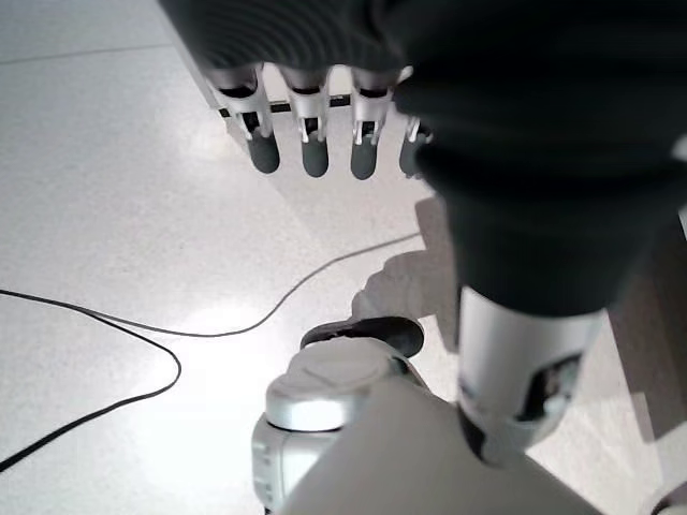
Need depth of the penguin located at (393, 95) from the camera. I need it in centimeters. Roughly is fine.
I can't see the penguin here.
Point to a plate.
I can't find the plate in this picture.
How much distance separates the camera from the pale floor located at (97, 214) (centimeters)? Roughly is fine.
52 cm, roughly.
How much distance separates the camera from the spot at (420, 207) (centimeters)? Roughly is fine.
53 cm.
